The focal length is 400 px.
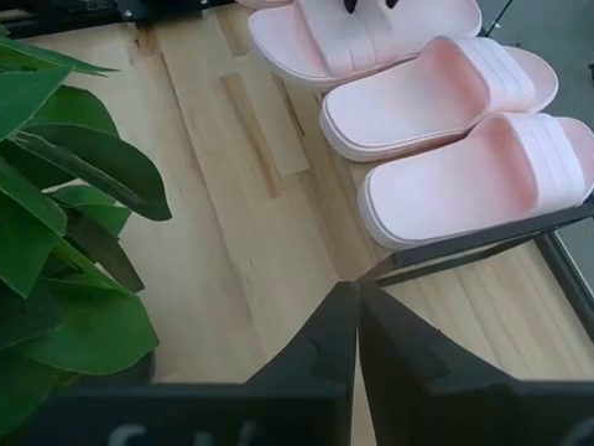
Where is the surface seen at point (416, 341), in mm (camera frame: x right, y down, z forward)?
(21, 21, 69)

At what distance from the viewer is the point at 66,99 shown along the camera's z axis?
0.12 metres

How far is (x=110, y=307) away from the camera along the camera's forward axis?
112 mm

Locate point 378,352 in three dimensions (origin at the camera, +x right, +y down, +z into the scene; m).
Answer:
(0.017, 0.027, 0.081)

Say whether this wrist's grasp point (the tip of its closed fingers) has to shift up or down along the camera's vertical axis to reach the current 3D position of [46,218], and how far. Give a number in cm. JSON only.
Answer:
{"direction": "up", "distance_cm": 2.0}

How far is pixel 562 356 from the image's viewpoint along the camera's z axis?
0.47m

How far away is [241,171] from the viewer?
0.53 meters

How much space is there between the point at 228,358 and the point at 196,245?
5.36 inches

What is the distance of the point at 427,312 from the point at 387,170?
0.736 ft

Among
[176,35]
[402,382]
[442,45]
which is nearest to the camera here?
[402,382]

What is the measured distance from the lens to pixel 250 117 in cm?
56.0

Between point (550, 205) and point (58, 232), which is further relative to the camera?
point (550, 205)

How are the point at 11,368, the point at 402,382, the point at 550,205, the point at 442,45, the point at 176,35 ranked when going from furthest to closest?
the point at 176,35 > the point at 442,45 > the point at 550,205 > the point at 11,368 > the point at 402,382

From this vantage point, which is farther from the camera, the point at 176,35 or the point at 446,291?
the point at 176,35

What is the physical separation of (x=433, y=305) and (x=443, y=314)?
0.02 m

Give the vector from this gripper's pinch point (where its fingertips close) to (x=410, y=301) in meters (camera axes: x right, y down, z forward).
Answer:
(0.121, 0.077, 0.374)

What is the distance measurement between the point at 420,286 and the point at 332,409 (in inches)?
19.03

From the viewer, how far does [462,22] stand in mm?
418

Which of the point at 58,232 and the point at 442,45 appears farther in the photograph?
the point at 442,45

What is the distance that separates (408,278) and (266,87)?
33.3 centimetres

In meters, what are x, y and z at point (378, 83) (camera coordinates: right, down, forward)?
(0.077, -0.132, 0.376)

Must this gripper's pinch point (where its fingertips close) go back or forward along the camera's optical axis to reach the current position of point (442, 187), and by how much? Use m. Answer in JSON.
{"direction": "forward", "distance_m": 0.230}

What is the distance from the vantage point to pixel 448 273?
0.50 m

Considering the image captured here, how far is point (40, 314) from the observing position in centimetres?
9.3

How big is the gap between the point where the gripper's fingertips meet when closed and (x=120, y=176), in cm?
8.0

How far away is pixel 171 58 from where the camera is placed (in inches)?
23.03

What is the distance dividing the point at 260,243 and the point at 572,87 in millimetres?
1971
